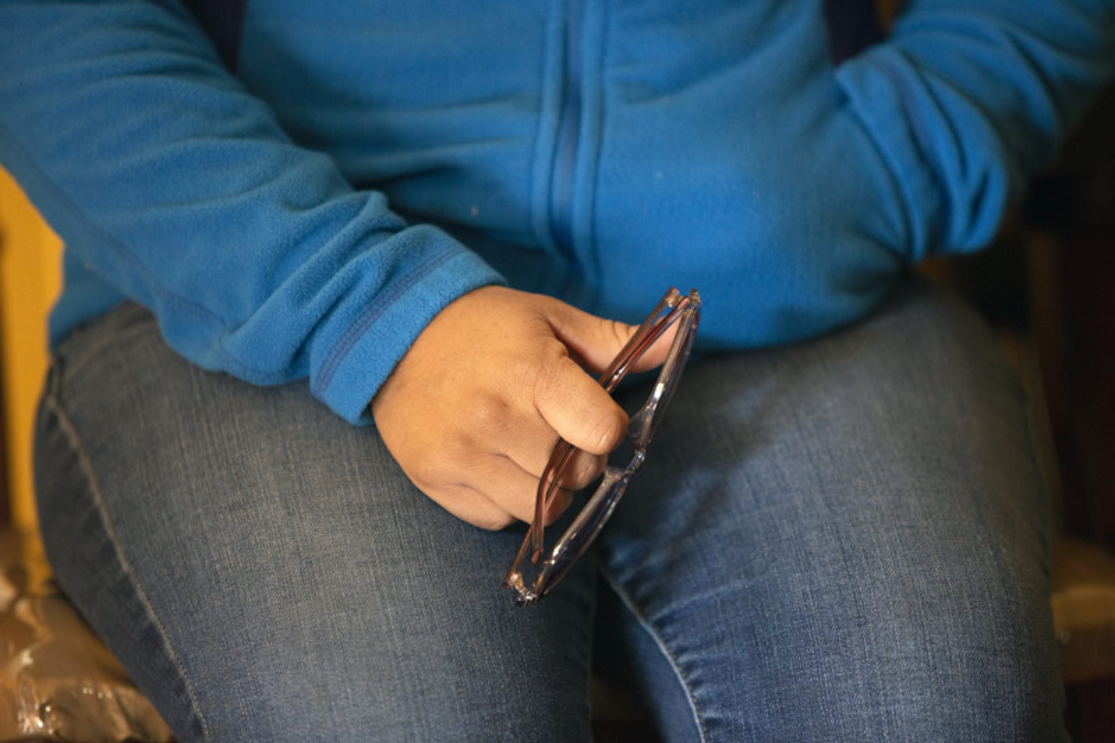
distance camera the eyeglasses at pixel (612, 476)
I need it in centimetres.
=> about 48.9 cm
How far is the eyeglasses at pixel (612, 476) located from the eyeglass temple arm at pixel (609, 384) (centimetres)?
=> about 3.6 cm
